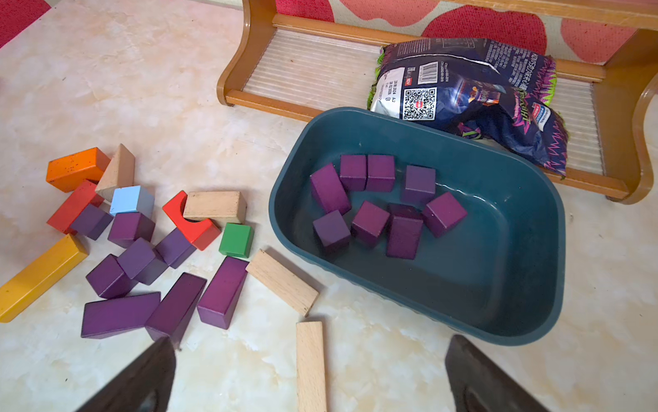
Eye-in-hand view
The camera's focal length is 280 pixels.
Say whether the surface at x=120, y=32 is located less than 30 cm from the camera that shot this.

No

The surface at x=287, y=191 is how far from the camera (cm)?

28.7 cm

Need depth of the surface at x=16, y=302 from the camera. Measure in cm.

26.6 cm

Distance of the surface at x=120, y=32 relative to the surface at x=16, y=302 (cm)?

44.2 cm

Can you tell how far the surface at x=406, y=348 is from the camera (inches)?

10.7 in

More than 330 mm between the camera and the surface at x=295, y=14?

Yes

